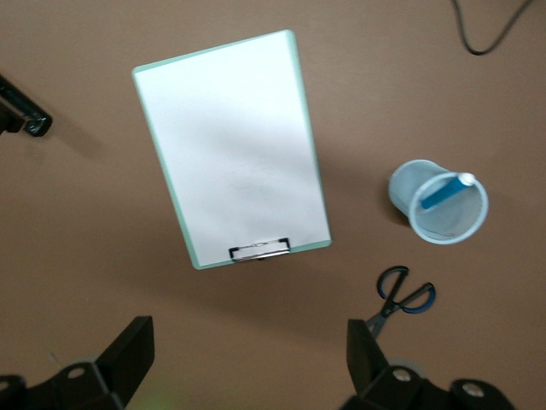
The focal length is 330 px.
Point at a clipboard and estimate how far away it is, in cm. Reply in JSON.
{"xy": [226, 113], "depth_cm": 45.8}
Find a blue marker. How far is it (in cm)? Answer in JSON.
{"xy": [465, 179], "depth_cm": 35.8}
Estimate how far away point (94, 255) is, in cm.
53.4
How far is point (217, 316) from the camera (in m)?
0.56
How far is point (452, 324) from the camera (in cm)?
54.4
